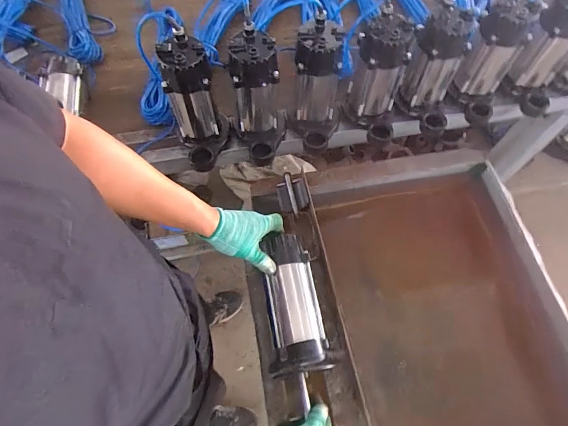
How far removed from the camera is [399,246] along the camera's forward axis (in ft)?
3.05

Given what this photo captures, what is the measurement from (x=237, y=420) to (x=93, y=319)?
1113 millimetres

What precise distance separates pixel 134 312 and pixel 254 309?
0.36m

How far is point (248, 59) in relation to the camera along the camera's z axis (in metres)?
0.64

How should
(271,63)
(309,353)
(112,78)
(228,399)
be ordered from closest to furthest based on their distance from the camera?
(309,353) → (271,63) → (112,78) → (228,399)

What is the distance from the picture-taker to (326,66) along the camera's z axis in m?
0.68

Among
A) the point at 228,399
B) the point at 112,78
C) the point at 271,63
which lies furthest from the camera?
the point at 228,399

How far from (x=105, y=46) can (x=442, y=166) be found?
2.909ft

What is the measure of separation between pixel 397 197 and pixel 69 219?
780 mm

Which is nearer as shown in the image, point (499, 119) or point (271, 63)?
point (271, 63)

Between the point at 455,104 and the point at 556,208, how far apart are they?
3.126ft

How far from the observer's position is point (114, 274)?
33.2 cm

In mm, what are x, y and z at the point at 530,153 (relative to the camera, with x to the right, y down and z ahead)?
(751, -180, 1111)

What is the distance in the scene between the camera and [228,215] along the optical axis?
22.93 inches

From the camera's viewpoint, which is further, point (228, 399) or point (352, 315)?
point (228, 399)

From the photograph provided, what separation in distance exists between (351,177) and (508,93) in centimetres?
48.6

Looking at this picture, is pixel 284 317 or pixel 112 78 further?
pixel 112 78

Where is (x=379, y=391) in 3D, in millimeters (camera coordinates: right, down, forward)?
(206, 384, 786)

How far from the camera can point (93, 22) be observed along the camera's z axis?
99.7 centimetres

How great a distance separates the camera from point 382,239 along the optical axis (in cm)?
93.9

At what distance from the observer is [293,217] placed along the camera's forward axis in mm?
758

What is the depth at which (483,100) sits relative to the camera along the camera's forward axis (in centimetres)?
88.2

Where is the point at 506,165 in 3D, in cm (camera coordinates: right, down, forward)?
(72.8, -15.6, 119.0)
